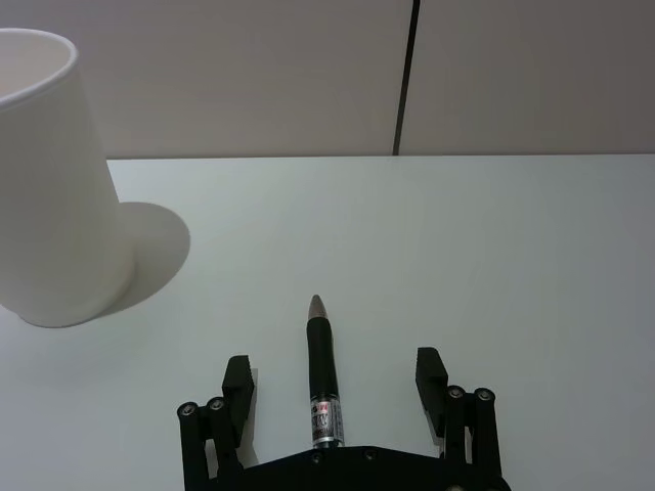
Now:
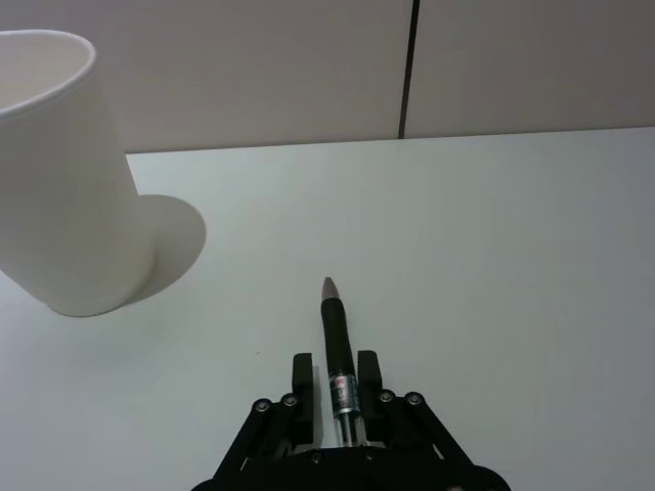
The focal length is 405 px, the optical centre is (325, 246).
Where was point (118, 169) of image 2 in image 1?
[97, 174]
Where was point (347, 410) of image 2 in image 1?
[328, 439]
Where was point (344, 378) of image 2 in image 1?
[327, 404]
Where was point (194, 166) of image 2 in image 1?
[182, 173]
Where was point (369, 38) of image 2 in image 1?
[364, 49]
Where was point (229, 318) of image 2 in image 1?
[210, 333]
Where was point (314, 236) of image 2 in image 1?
[302, 249]
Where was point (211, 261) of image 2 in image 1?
[194, 272]
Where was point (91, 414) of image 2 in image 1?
[57, 433]
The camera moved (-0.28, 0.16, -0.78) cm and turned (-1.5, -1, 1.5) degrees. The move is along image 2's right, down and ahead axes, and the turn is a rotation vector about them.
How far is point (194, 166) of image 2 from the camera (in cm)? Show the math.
Same point in image 1: (182, 173)
Lens distortion: small
With the camera's turn undone = (182, 173) rotated by (1.5, 1, -1.5) degrees = (187, 166)
Disparity in x = 187 - 194 = -7 px, too small to triangulate
Estimated depth ≈ 29.2 cm
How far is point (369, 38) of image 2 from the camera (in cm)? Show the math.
Same point in image 1: (364, 49)
Lens distortion: small
With the camera's turn undone = (364, 49) rotated by (1.5, 1, -1.5) degrees = (366, 34)
Disparity in y = 34 - 38 = -4 px, too small to triangulate
Estimated depth ≈ 25.4 cm
